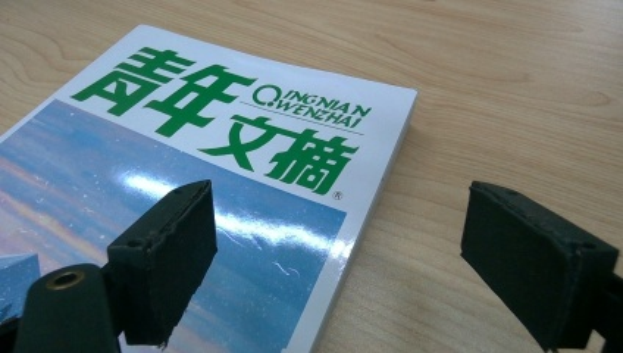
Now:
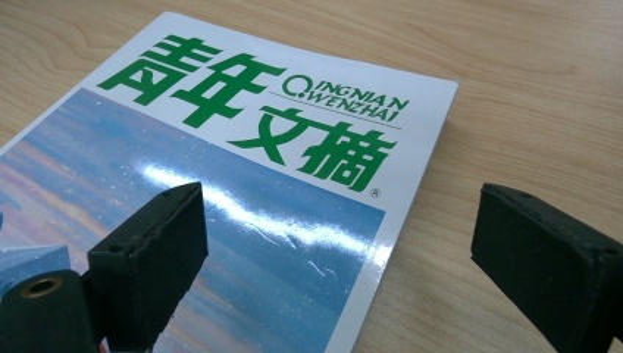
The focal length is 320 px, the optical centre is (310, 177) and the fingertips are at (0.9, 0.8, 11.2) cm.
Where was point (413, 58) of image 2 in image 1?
[380, 67]
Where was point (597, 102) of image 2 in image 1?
[547, 107]
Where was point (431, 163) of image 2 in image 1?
[394, 167]
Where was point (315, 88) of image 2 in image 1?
[283, 98]
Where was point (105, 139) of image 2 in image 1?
[78, 149]
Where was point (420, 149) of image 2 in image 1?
[381, 153]
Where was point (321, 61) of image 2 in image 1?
[289, 71]
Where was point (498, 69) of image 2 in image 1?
[459, 78]
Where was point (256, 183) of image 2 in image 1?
[225, 188]
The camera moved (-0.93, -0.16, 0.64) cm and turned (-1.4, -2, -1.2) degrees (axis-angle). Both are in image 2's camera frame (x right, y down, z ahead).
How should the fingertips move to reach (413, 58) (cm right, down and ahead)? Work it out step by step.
Match in image 1: (380, 67)
Lens distortion: small
Corrected for the turn = (380, 67) rotated by (1.4, 2, 1.2) degrees = (395, 59)
Parallax in x = 395 − 413 = -18 px
Pixels from centre = 395 − 310 = 85 px
Depth = (focal length × move right − pixels from centre × move ahead) ÷ parallax = (320 × (-0.93) − 85 × 0.64) ÷ (-18) = (-297.6 − 54.4) ÷ (-18) = -352 ÷ (-18) = 19.6 cm
Right of the camera = (x − centre x) × depth ÷ focal length = (413 − 310) × 19.6 ÷ 320 = 6.3 cm
Down from the camera = (y − centre y) × depth ÷ focal length = (58 − 177) × 19.6 ÷ 320 = -7.3 cm
Offset = (right, down, depth) − fingertips = (6.3, -7.3, 19.6) − (0.9, 0.8, 11.2) = (5.4, -8.1, 8.4) cm
Between the fingers? no
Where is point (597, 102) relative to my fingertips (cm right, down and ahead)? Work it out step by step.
Match in image 1: (547, 107)
Lens distortion: small
Corrected for the turn = (547, 107) rotated by (1.4, 2, 1.2) degrees = (568, 102)
Parallax in x = 568 − 597 = -29 px
Pixels from centre = 568 − 310 = 258 px
Depth = (focal length × move right − pixels from centre × move ahead) ÷ parallax = (320 × (-0.93) − 258 × 0.64) ÷ (-29) = (-297.6 − 165.12) ÷ (-29) = -462.72 ÷ (-29) = 16.0 cm
Right of the camera ≈ 14.5 cm
Down from the camera ≈ -3.8 cm
Offset = (right, down, depth) − fingertips = (14.5, -3.8, 16.0) − (0.9, 0.8, 11.2) = (13.6, -4.6, 4.8) cm
Between the fingers? no
